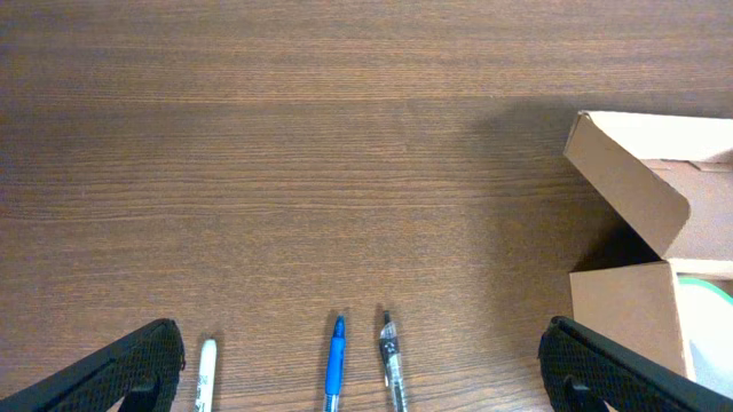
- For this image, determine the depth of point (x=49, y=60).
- 34.2 centimetres.
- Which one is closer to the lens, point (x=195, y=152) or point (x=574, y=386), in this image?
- Point (x=574, y=386).
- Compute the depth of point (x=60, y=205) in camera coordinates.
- 30.9 centimetres.
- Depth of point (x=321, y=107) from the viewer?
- 34.4 centimetres.
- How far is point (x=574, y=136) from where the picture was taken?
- 32.3 centimetres.
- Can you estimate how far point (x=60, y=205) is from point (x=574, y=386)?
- 38.3 centimetres.
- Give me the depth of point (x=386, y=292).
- 30.5 centimetres.
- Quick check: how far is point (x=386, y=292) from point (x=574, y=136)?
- 21.2 centimetres.
